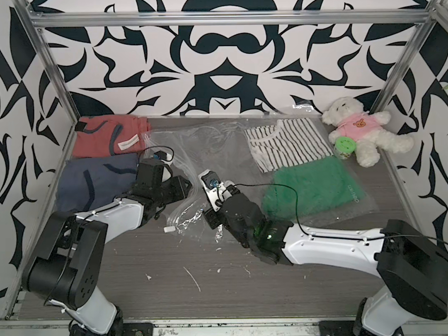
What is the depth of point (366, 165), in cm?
100.9
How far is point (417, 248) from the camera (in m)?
0.471
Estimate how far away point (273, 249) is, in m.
0.604
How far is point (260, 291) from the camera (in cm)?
83.1
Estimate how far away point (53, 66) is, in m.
1.054
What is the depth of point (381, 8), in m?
0.935
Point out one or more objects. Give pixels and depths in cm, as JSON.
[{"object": "red tank top", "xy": [101, 136], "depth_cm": 113.0}, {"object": "white teddy bear pink shirt", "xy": [351, 119], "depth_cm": 111.7}, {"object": "aluminium frame crossbar", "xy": [414, 15], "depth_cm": 93.6}, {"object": "green folded garment", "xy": [325, 185], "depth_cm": 100.7}, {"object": "black white striped shirt", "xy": [286, 143], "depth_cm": 112.8}]
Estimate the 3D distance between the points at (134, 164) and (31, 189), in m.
0.313
